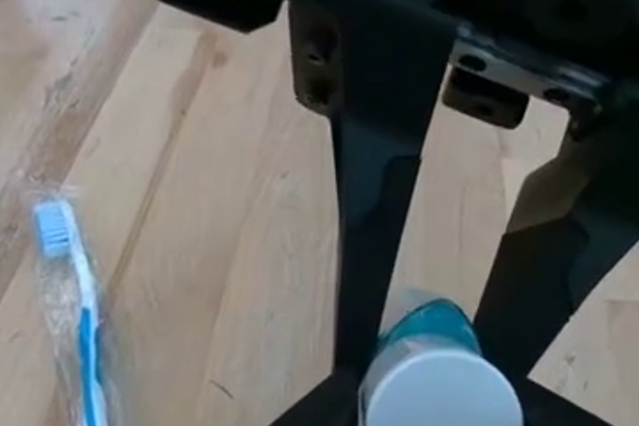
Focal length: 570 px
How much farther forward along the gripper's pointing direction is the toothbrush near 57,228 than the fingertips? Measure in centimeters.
16.1cm
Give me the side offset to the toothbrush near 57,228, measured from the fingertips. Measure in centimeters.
15.4cm left
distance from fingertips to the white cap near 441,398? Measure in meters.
0.025m
